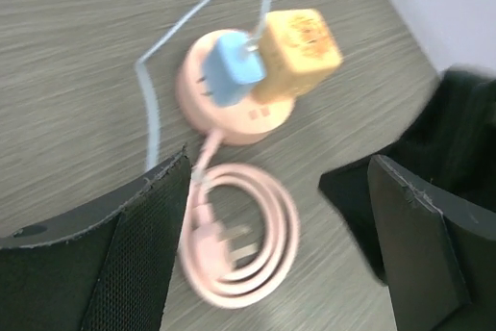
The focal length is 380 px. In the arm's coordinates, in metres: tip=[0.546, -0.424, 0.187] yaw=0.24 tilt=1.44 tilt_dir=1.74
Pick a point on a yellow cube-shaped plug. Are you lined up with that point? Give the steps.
Yellow cube-shaped plug: at (294, 53)
Going straight down, the gripper lands at: (176, 242)
Gap right in the image ≈ 0.046 m
Gap up in the image ≈ 0.126 m
Image right, in the arm's axes = (cos(yaw), sin(yaw)) = (cos(0.24), sin(0.24)) = (0.971, 0.238)
Image up, in the arm's axes = (-sin(yaw), cos(yaw)) = (-0.238, 0.971)
Move = gap right * image right + gap up * image up = 0.046 * (0.971, 0.238) + 0.126 * (-0.238, 0.971) = (0.015, 0.133) m
New position = tip + move = (0.546, -0.424) + (0.015, 0.133) = (0.561, -0.291) m
Length of the move = sqrt(0.015^2 + 0.133^2) = 0.134 m
Lined up (within 0.02 m)? 0.134 >= 0.02, so no
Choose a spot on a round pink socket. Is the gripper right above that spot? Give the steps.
Round pink socket: at (235, 121)
Going straight down, the gripper lands at: (176, 242)
Gap right in the image ≈ 0.025 m
Gap up in the image ≈ 0.092 m
Image right, in the arm's axes = (cos(yaw), sin(yaw)) = (cos(0.24), sin(0.24)) = (0.971, 0.238)
Image up, in the arm's axes = (-sin(yaw), cos(yaw)) = (-0.238, 0.971)
Move = gap right * image right + gap up * image up = 0.025 * (0.971, 0.238) + 0.092 * (-0.238, 0.971) = (0.002, 0.095) m
New position = tip + move = (0.546, -0.424) + (0.002, 0.095) = (0.548, -0.329) m
Length of the move = sqrt(0.002^2 + 0.095^2) = 0.095 m
Lined up (within 0.02 m)? 0.095 >= 0.02, so no
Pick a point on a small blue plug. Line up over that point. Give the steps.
Small blue plug: at (230, 67)
Going straight down, the gripper lands at: (176, 242)
Gap right in the image ≈ 0.003 m
Gap up in the image ≈ 0.108 m
Image right, in the arm's axes = (cos(yaw), sin(yaw)) = (cos(0.24), sin(0.24)) = (0.971, 0.238)
Image up, in the arm's axes = (-sin(yaw), cos(yaw)) = (-0.238, 0.971)
Move = gap right * image right + gap up * image up = 0.003 * (0.971, 0.238) + 0.108 * (-0.238, 0.971) = (-0.023, 0.106) m
New position = tip + move = (0.546, -0.424) + (-0.023, 0.106) = (0.523, -0.318) m
Length of the move = sqrt((-0.023)^2 + 0.106^2) = 0.108 m
Lined up already (within 0.02 m)? 0.108 >= 0.02, so no
